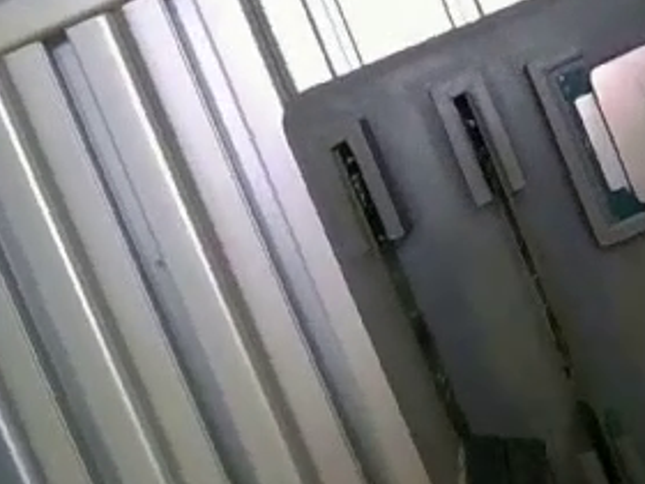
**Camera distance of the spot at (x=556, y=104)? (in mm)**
Around 249 millimeters.

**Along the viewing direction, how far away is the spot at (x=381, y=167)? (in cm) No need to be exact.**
27 centimeters from the camera.

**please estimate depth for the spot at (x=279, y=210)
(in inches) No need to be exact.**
11 inches, roughly.

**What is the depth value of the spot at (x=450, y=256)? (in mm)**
Roughly 269 millimeters.

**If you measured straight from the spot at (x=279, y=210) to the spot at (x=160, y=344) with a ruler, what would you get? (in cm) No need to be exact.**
~6 centimeters

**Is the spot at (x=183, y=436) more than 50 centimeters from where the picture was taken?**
No

